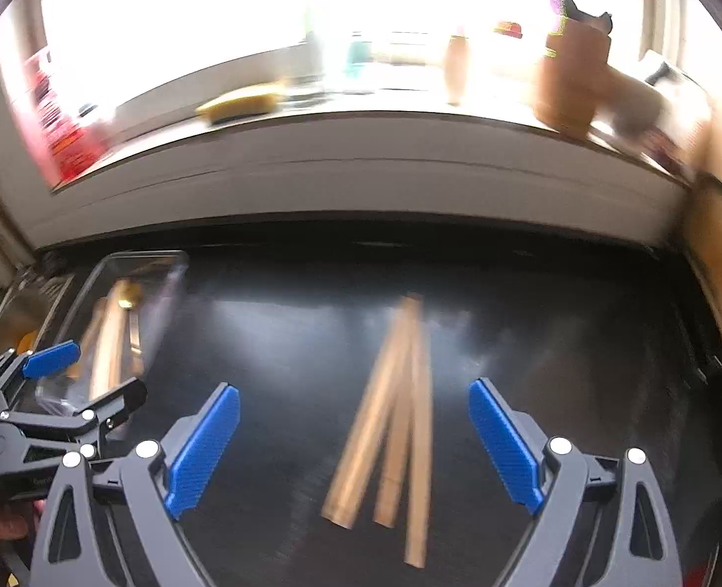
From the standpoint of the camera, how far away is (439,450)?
0.238 metres

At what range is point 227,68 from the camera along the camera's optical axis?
29.4 centimetres

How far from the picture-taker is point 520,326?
1.019 ft

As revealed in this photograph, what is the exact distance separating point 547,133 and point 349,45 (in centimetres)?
24.0

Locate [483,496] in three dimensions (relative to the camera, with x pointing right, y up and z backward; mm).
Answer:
(109, -177, -207)

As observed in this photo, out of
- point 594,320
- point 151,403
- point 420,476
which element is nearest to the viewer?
point 420,476

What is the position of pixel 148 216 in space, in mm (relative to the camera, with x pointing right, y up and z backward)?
(-351, 131, -405)

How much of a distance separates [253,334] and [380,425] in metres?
0.172

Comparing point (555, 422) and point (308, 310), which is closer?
point (555, 422)

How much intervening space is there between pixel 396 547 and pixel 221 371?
0.248 metres

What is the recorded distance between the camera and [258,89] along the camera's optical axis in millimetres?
285

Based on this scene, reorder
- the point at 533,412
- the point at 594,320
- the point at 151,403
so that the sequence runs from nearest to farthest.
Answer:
1. the point at 533,412
2. the point at 151,403
3. the point at 594,320

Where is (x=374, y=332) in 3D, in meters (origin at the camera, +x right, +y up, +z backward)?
(0.014, -0.041, -0.319)

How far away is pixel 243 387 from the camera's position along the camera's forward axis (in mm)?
286

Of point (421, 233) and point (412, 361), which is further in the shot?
point (421, 233)

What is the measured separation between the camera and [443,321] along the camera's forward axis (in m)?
0.322

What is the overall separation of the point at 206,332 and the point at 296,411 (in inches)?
6.08

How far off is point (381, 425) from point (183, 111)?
495 mm

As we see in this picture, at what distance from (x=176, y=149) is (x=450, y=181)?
1.154 ft

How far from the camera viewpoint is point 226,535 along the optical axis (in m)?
0.191

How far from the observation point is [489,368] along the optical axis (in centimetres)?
28.4

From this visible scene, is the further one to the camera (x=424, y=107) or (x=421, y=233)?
(x=421, y=233)

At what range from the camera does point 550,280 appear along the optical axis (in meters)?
0.349
